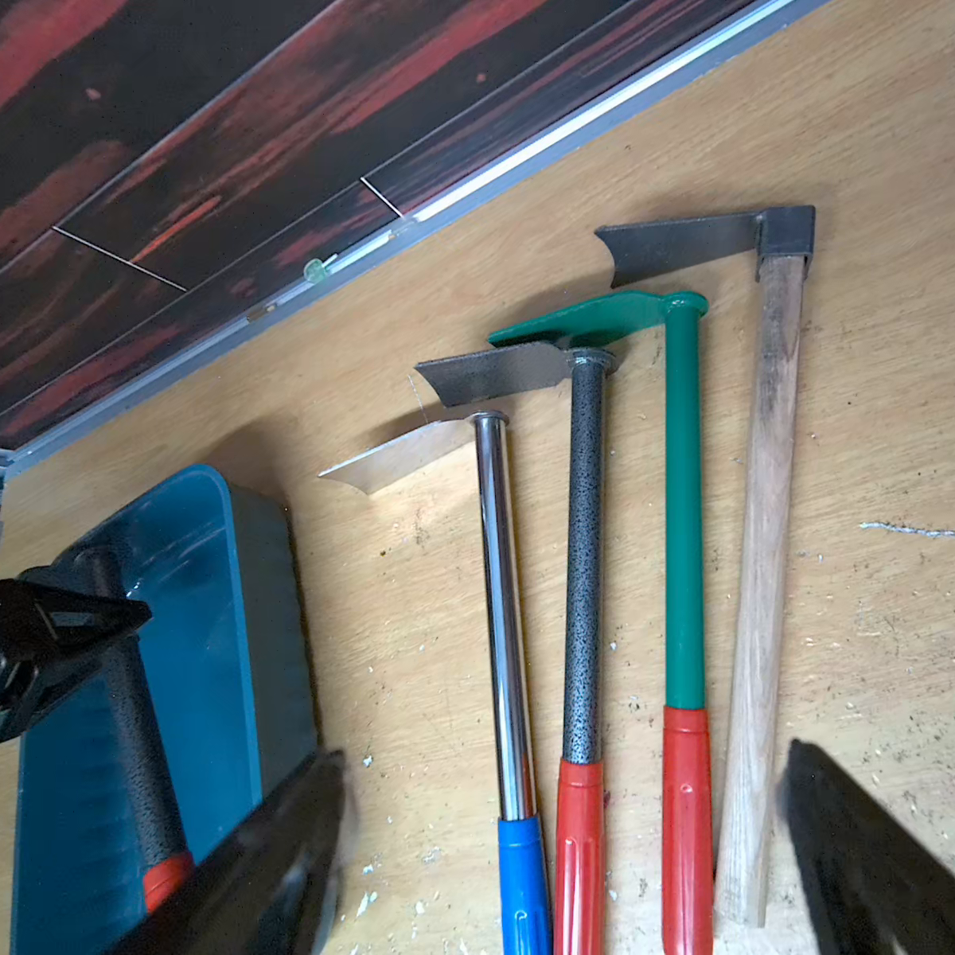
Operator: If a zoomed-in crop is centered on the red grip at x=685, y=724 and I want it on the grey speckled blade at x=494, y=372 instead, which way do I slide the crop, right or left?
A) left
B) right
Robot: A
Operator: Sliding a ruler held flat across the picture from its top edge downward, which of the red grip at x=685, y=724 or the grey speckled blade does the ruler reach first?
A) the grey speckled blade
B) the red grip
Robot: A
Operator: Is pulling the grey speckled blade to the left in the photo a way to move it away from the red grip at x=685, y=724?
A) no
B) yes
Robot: B
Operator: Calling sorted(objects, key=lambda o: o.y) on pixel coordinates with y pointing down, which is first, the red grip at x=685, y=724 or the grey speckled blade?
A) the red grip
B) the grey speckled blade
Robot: B
